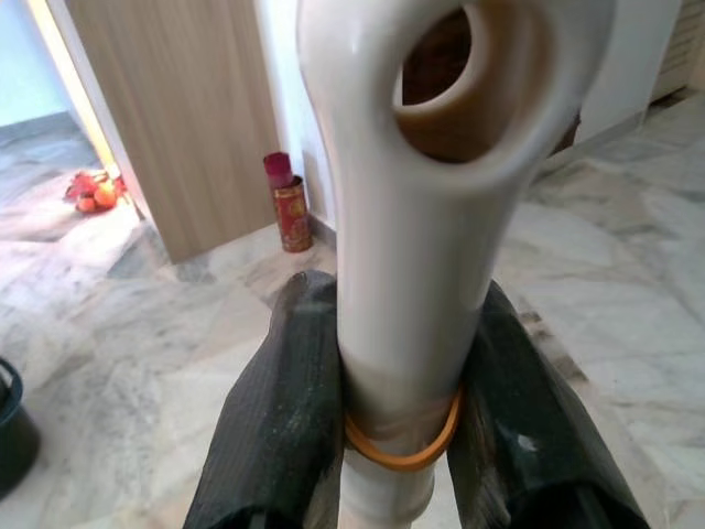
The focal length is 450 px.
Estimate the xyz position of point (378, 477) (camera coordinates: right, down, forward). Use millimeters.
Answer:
(4, 40, 84)

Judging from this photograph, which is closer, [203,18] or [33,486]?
[33,486]

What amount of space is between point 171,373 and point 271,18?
923mm

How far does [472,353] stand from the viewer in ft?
0.221

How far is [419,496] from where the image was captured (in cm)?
9.6

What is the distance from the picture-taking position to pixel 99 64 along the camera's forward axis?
1.047 metres

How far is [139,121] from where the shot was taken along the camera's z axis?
1.158m

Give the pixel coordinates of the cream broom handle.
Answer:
(412,209)

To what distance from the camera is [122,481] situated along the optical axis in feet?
2.857

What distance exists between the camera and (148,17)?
1.056 m

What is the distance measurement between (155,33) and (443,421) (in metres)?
1.270

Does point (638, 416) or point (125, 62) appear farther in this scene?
point (125, 62)

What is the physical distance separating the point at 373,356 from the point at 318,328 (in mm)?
13

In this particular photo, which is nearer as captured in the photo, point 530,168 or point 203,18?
point 530,168

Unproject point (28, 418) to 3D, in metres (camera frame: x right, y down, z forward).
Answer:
(-0.680, 0.321, 0.926)

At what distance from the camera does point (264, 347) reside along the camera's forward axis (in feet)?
0.264

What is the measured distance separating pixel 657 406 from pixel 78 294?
150.9cm

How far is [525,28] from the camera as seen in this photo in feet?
0.178
